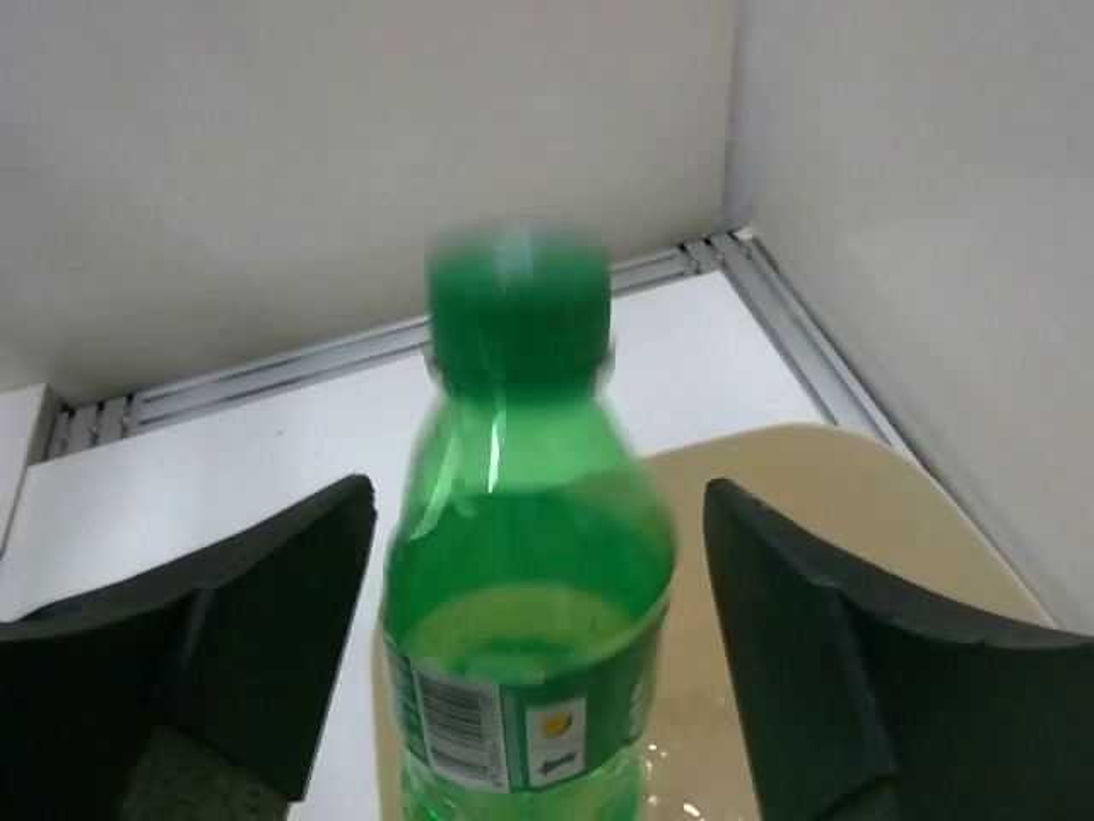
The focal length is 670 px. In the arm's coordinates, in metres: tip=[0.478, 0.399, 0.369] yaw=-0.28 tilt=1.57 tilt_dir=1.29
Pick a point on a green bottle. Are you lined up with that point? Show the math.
Green bottle: at (534, 555)
Where the gripper would land if lowered straight down: (535, 491)
Error right in the picture ≈ 0.002 m
Error up in the picture ≈ -0.021 m
Picture right, in the arm's axes = (cos(yaw), sin(yaw)) = (cos(-0.28), sin(-0.28)) = (0.961, -0.276)
Picture up, in the arm's axes = (-sin(yaw), cos(yaw)) = (0.276, 0.961)
Move = error right × picture right + error up × picture up = 0.002 × (0.961, -0.276) + (-0.021) × (0.276, 0.961) = (-0.004, -0.021) m
Target = tip + move = (0.478, 0.399) + (-0.004, -0.021) = (0.474, 0.378) m
Distance to move = √((-0.004)² + (-0.021)²) = 0.021 m
Lined up (within 0.02 m)? 0.021 ≥ 0.02, so no
